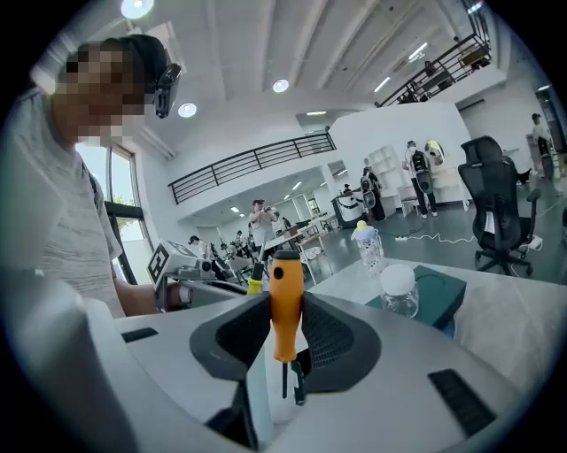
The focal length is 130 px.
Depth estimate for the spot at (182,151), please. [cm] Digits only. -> 323.5
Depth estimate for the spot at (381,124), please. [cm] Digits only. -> 248.2
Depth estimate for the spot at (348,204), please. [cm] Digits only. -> 366.2
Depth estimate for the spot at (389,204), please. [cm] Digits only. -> 331.6
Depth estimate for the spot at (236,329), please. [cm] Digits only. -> 6.7
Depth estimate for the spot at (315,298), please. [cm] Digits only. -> 9.3
